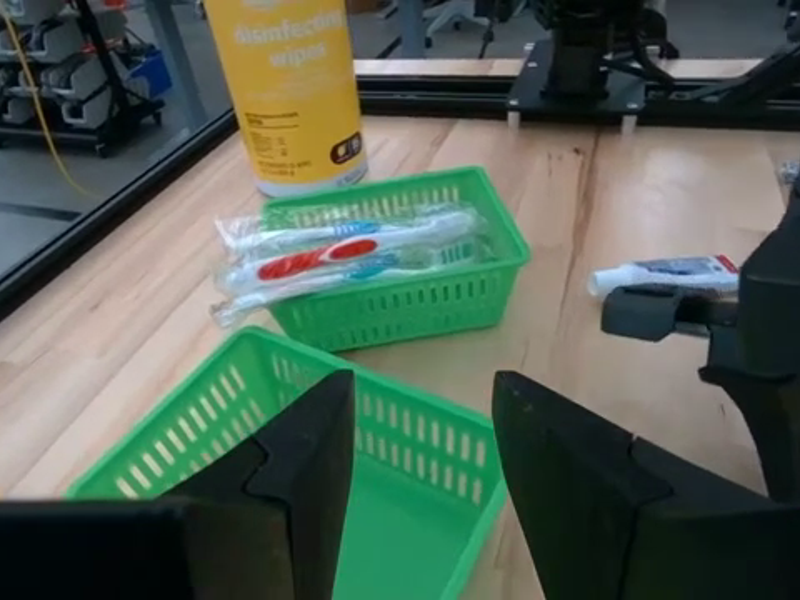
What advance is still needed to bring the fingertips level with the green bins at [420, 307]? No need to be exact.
19 cm

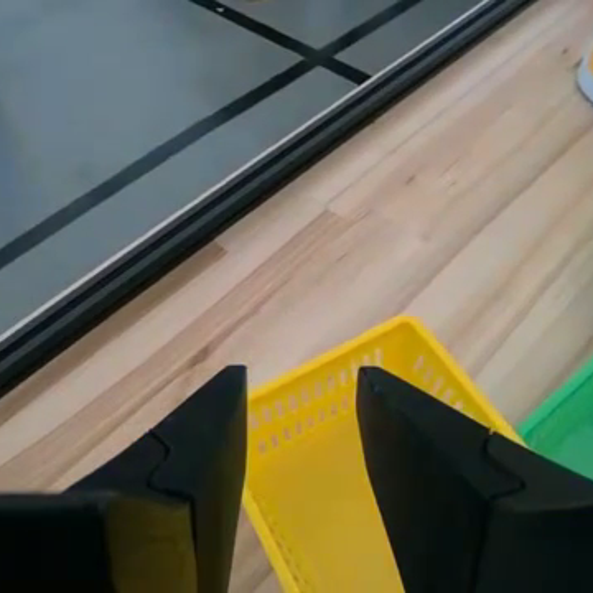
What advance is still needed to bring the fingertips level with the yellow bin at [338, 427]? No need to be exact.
15 cm

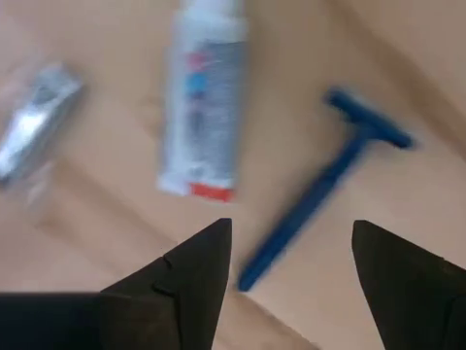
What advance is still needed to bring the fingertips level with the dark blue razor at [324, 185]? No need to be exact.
3 cm

